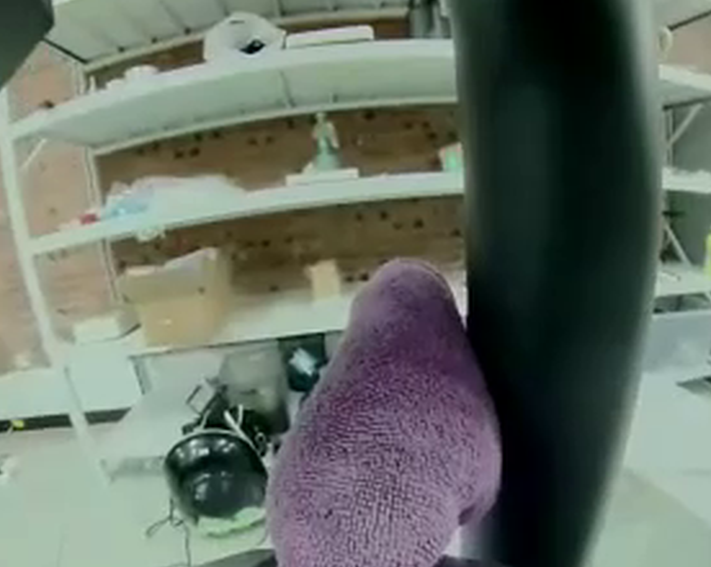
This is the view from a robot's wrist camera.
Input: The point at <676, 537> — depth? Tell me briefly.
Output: It's 0.545 m away.
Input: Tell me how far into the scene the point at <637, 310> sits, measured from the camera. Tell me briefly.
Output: 0.084 m.
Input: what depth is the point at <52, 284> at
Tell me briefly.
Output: I'd estimate 1.809 m.
